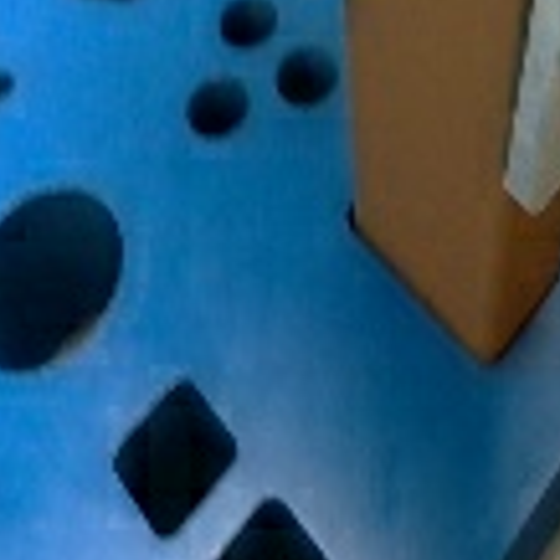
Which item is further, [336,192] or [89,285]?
[89,285]

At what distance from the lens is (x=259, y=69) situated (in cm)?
23.6

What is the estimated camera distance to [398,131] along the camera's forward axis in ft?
0.55

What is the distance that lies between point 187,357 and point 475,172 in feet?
0.27

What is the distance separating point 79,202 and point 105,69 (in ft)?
0.11

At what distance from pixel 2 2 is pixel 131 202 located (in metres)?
0.08

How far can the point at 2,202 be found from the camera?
0.23 metres

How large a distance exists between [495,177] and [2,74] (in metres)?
0.17

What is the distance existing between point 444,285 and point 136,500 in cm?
8.6

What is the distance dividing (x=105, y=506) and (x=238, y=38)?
121mm

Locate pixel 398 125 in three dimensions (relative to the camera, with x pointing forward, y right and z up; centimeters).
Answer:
(16.6, 2.5, 2.4)

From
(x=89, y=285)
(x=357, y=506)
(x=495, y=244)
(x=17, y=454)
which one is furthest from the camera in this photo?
(x=89, y=285)

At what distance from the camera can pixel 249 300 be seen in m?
0.20

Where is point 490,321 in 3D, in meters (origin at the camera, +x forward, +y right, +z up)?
(0.175, 0.047, -0.007)

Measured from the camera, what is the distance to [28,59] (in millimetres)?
254

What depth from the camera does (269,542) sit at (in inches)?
7.78

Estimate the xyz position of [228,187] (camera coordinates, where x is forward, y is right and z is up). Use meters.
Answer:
(0.220, -0.013, 0.019)

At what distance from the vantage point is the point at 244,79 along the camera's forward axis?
0.774 ft

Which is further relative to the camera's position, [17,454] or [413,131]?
[17,454]

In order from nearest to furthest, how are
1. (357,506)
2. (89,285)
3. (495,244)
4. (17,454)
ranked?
(495,244), (357,506), (17,454), (89,285)

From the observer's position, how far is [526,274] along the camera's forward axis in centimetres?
17.4

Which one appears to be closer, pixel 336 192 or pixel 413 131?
pixel 413 131

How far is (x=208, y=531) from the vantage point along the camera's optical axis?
18.3cm
